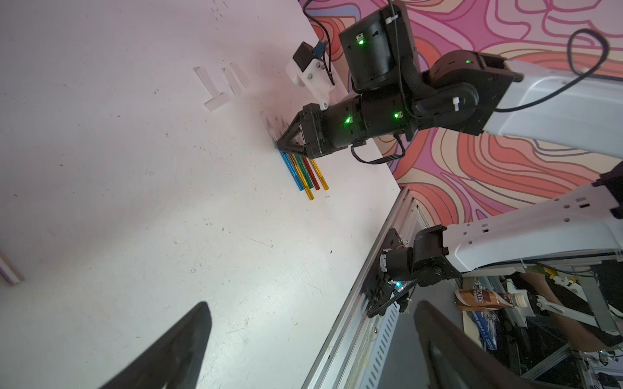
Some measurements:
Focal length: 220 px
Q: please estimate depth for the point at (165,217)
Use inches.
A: 9.5 inches
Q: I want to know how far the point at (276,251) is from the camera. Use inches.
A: 12.7 inches
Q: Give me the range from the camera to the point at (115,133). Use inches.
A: 9.2 inches
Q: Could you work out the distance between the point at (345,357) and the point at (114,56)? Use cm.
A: 49.6 centimetres
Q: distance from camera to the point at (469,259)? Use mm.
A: 347 millimetres
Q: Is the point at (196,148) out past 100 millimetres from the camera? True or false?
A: true
